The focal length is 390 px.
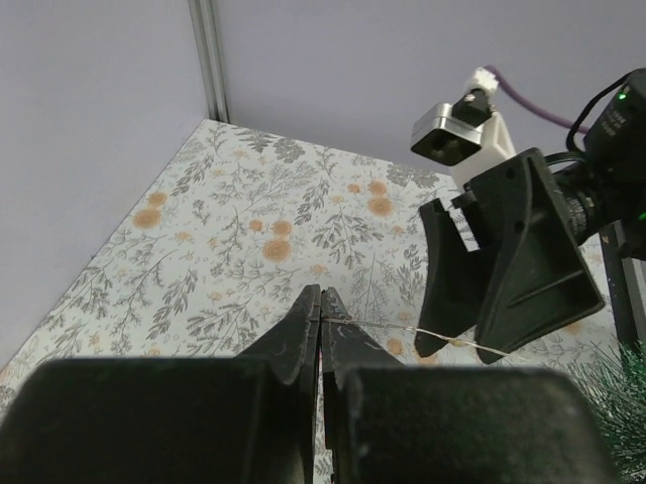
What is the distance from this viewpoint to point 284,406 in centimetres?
4.6

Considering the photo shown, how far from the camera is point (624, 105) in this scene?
0.809 feet

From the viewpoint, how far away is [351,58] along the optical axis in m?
0.616

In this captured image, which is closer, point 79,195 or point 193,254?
point 79,195

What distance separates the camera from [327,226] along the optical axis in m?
0.596

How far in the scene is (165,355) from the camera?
462mm

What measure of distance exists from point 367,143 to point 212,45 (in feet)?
1.022

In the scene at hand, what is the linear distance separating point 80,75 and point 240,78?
1.005 ft

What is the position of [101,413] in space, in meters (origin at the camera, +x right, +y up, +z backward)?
(-0.018, -0.014, -0.031)

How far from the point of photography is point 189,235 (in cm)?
57.0

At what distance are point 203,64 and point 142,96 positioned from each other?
0.165m

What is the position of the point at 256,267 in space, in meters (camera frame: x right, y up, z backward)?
(-0.093, -0.030, -0.545)

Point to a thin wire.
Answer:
[438,335]

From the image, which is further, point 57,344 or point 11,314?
point 57,344

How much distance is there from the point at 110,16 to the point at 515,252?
50.9 centimetres

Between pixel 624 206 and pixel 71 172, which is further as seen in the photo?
pixel 71 172

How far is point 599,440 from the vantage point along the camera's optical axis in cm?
3.0

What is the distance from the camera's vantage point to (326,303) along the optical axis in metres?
0.125
